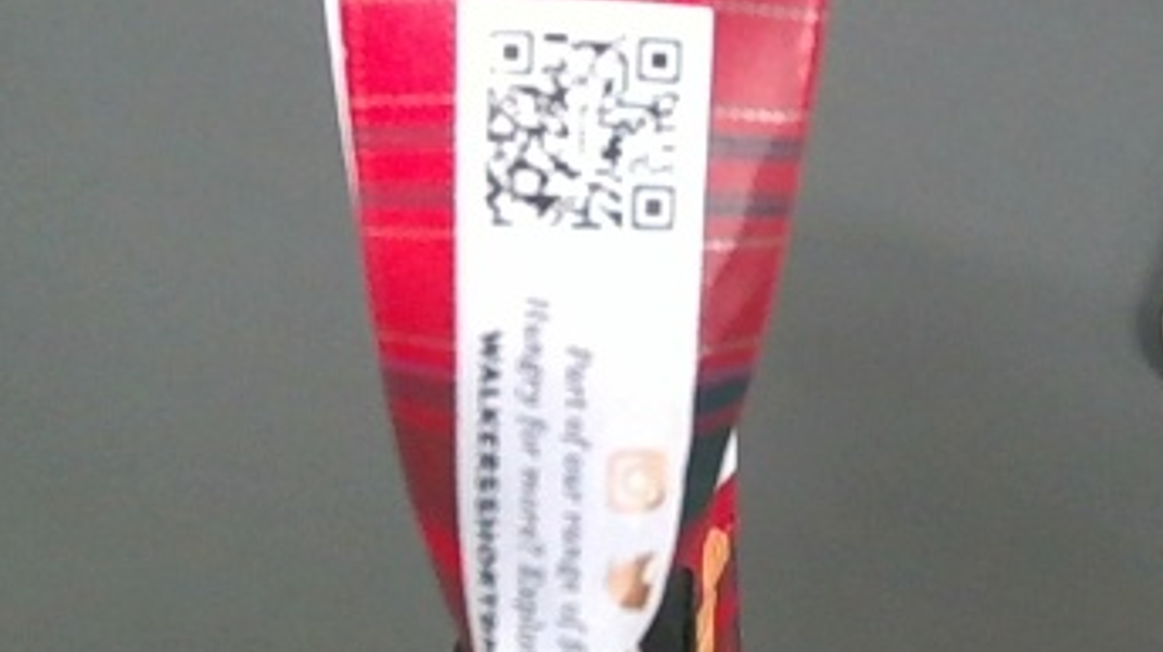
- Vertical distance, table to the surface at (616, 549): 49.7 centimetres.
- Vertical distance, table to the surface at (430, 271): 49.6 centimetres.
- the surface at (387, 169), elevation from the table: 49.5 centimetres.
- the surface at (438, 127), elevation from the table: 49.6 centimetres.
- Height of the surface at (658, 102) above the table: 49.6 centimetres.
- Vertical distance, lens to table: 59.3 centimetres.
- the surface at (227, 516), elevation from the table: 0.0 centimetres.
